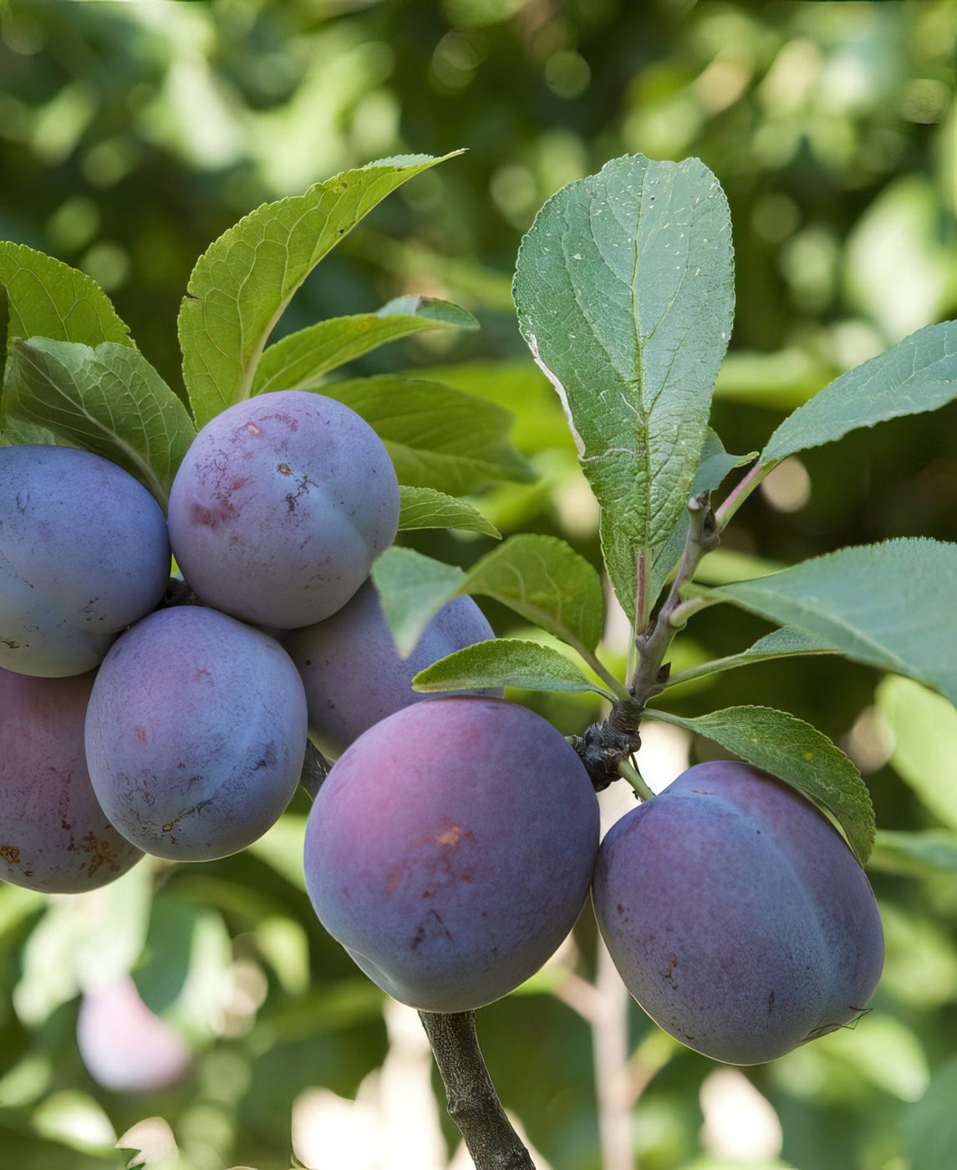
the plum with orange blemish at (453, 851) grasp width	4.4 cm
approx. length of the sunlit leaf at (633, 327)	6.4 cm
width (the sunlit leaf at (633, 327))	3.4 cm
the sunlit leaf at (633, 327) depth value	28.6 cm
